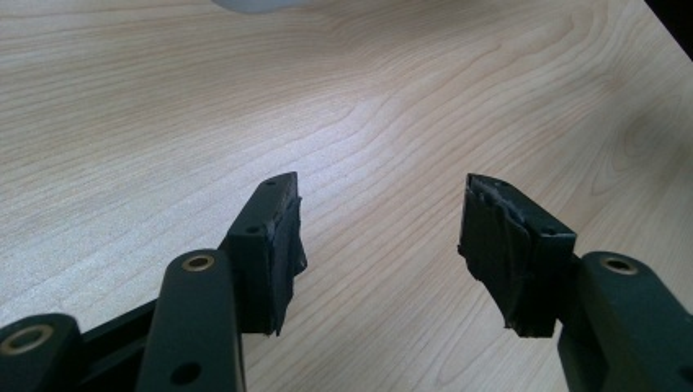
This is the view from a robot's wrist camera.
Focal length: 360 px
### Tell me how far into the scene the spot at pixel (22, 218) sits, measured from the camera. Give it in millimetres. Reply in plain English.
The depth of the spot at pixel (22, 218) is 116 mm.

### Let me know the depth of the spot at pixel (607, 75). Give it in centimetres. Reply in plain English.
The distance from the camera to the spot at pixel (607, 75) is 32.8 cm.

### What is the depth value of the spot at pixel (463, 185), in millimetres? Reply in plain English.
Looking through the camera, the spot at pixel (463, 185) is about 202 mm away.

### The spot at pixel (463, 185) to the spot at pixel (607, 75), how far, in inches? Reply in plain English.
The segment joining the spot at pixel (463, 185) and the spot at pixel (607, 75) has a length of 9.5 in.

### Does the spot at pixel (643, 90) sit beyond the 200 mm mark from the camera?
yes

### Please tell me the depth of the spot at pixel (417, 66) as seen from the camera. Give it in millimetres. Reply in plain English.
Along the camera's viewing axis, the spot at pixel (417, 66) is 223 mm out.

